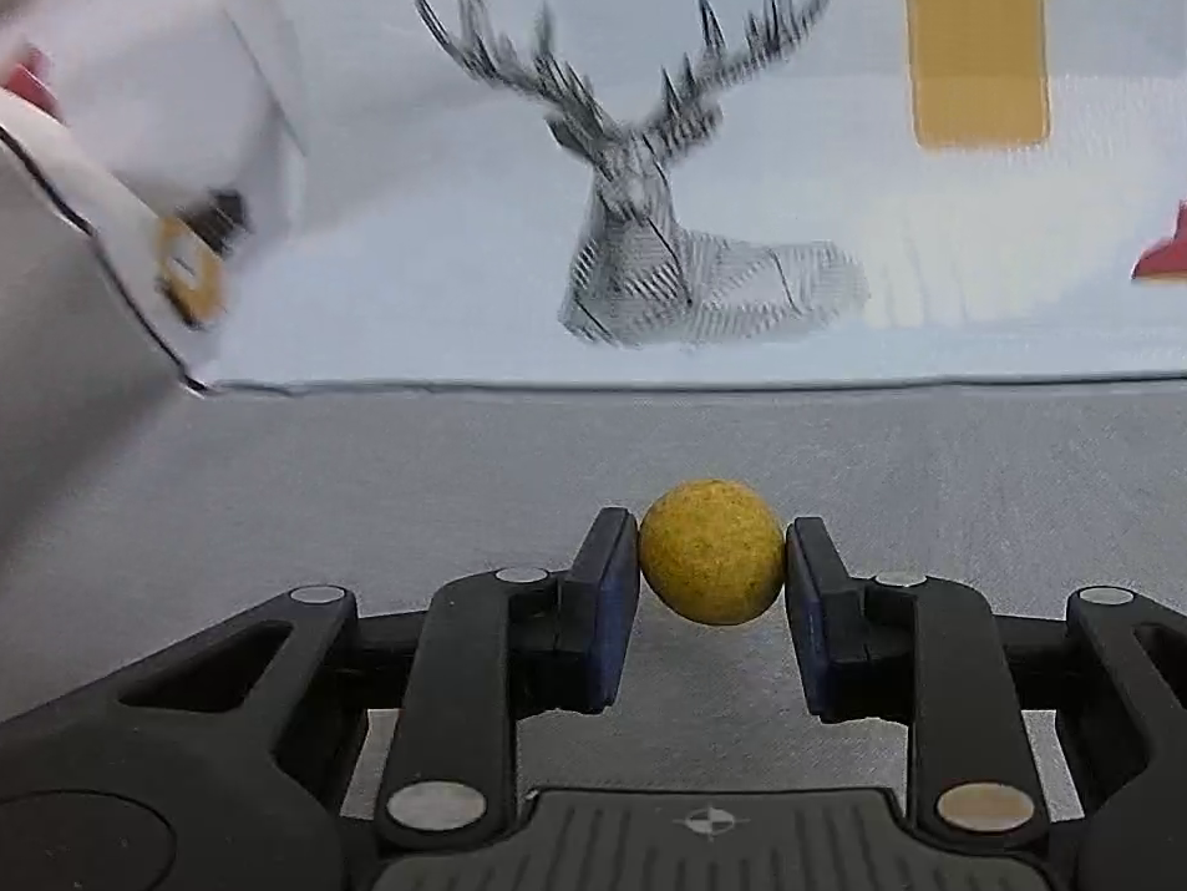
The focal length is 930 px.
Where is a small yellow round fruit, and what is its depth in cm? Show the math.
Position in the image: (711, 541)
Endpoints: (711, 480), (711, 624)
Size in the image = 624 - 480 = 144 px
True size ~ 2.2 cm
Distance from the camera = focal length * true size / size in the image = 930 * 2.2 / 144 = 14.2 cm
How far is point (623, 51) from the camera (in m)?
0.408
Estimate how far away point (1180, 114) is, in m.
0.365
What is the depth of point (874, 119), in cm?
39.3
